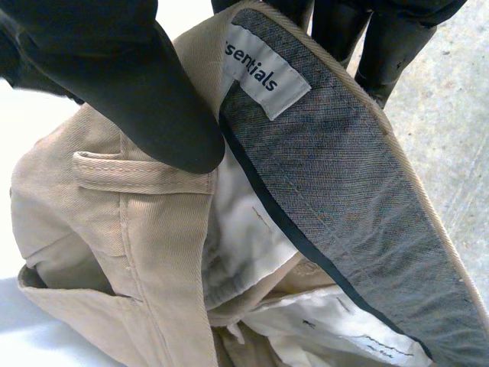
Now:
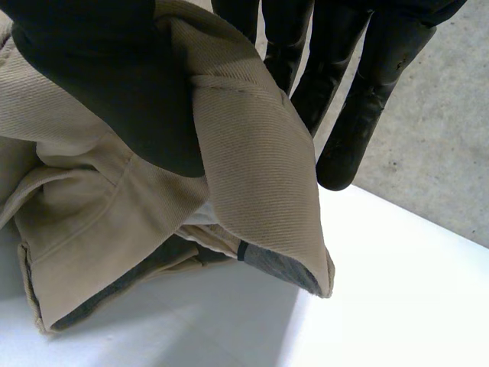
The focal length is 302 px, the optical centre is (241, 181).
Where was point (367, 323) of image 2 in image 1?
out of view
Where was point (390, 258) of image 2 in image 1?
out of view
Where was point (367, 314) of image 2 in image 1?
out of view
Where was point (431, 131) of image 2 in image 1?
out of view
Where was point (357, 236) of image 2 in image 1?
out of view
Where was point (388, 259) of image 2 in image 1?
out of view
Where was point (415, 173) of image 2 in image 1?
out of view
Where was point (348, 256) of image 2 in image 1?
out of view
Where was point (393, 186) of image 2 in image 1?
out of view
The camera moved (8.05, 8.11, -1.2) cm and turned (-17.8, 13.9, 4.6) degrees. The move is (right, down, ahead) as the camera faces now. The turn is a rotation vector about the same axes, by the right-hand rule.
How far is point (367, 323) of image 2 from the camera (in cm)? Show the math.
Match in image 1: out of view, so can't triangulate
Depth: about 33.4 cm
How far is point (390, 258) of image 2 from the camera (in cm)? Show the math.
Match in image 1: out of view, so can't triangulate
Depth: about 45.0 cm
